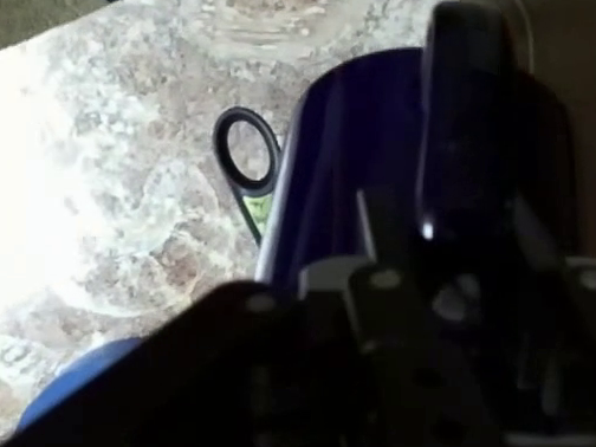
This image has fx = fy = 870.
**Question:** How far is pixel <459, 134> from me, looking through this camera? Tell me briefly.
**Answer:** The camera depth at pixel <459, 134> is 0.164 metres.

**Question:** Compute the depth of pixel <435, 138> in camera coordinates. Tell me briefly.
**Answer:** From the lens, pixel <435, 138> is about 0.165 metres away.

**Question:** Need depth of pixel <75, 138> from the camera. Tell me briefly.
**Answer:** Pixel <75, 138> appears at a camera distance of 0.357 metres.

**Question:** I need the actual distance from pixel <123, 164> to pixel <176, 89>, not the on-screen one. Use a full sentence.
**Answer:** A straight line from pixel <123, 164> to pixel <176, 89> would be 0.039 metres long.

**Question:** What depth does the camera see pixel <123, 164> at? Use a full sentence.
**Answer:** Relative to the camera, pixel <123, 164> sits at a depth of 0.357 metres.

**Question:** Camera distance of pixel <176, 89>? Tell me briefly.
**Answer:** The image puts pixel <176, 89> at a depth of 0.347 metres.

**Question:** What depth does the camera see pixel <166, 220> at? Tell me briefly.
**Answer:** The camera depth at pixel <166, 220> is 0.359 metres.

